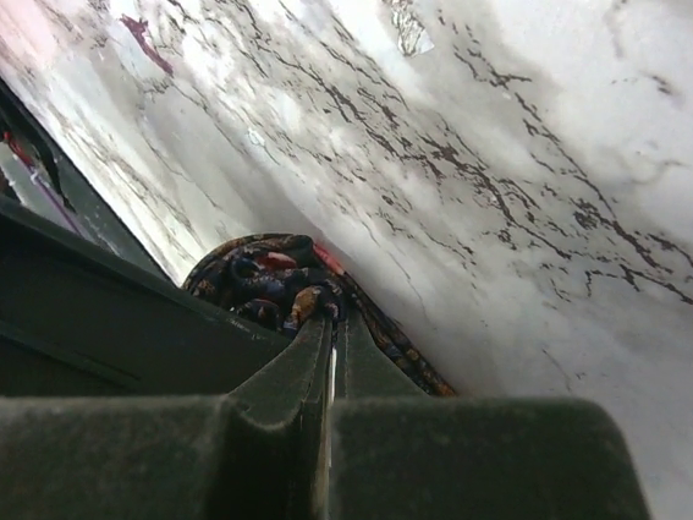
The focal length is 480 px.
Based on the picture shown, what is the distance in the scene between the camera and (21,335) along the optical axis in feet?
0.351

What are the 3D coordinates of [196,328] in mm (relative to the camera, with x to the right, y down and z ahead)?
(-37, 17, 119)

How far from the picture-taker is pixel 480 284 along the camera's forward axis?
101mm

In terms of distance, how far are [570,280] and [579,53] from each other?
0.039m

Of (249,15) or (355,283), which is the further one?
(355,283)

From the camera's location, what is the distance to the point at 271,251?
141 millimetres

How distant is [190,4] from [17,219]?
6.7 cm

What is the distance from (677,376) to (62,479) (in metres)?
0.087

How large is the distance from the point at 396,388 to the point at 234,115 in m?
0.094

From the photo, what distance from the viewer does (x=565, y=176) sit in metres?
0.073

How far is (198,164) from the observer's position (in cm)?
18.0

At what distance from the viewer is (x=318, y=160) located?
0.395 feet

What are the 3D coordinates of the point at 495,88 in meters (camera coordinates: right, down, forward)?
(0.023, -0.027, 0.073)

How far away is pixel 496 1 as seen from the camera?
65mm

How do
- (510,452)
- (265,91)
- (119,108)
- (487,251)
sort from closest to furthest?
(510,452) → (487,251) → (265,91) → (119,108)

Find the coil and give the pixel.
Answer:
(259, 280)

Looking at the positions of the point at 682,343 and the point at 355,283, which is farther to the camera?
the point at 355,283

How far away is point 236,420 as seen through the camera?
38mm
